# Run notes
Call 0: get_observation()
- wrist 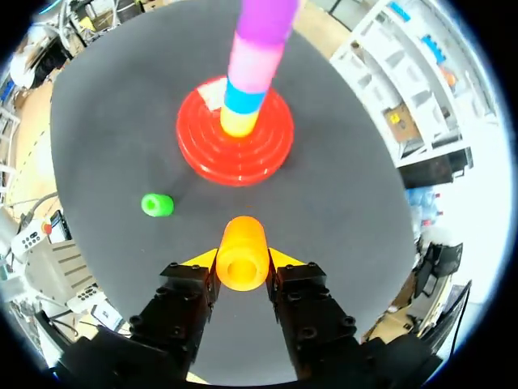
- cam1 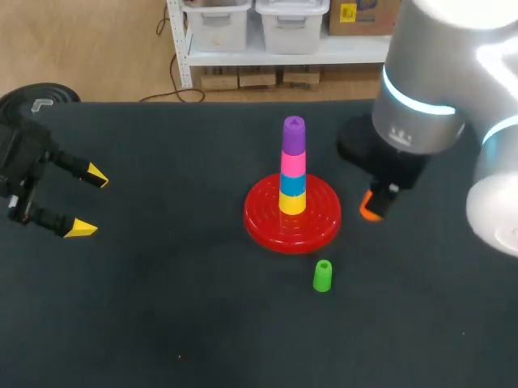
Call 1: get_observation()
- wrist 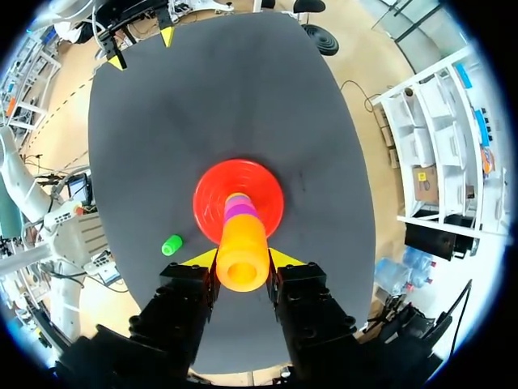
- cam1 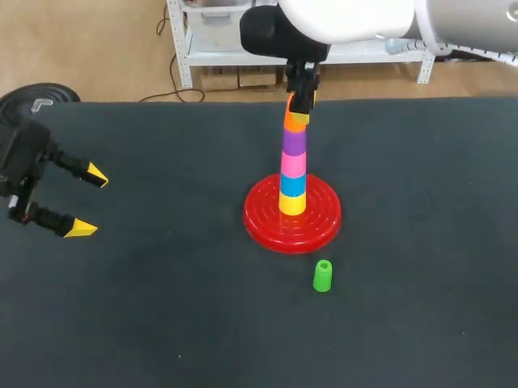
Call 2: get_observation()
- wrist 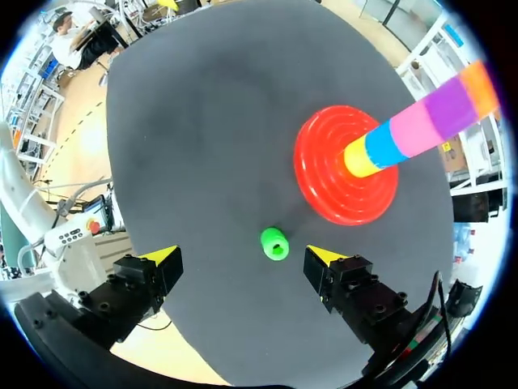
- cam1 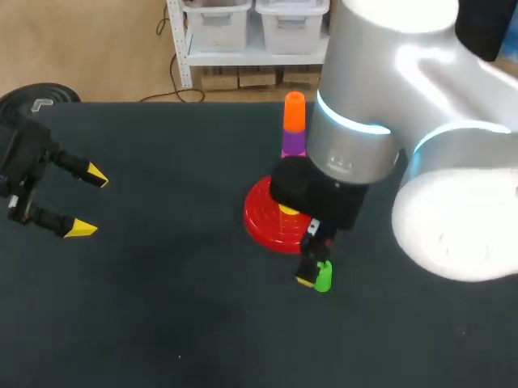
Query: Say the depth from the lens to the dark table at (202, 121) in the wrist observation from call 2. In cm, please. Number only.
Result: 22.8
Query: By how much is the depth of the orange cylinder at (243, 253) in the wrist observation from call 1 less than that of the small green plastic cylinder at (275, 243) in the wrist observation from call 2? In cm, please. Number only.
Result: 6.6
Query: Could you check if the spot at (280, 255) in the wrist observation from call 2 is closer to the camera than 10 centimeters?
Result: no
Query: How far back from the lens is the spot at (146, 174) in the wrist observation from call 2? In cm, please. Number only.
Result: 22.6
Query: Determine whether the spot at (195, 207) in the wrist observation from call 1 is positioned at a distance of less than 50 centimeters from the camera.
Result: yes
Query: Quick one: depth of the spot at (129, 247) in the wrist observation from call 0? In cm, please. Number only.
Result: 20.0
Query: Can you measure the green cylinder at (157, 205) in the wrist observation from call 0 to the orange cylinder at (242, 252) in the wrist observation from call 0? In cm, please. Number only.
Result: 12.6
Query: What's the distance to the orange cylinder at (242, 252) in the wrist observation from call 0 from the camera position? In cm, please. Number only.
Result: 8.7
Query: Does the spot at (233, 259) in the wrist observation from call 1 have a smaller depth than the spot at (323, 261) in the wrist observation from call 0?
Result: yes
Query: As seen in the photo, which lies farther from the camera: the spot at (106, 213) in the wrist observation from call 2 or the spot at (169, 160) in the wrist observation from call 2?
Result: spot at (106, 213) in the wrist observation from call 2
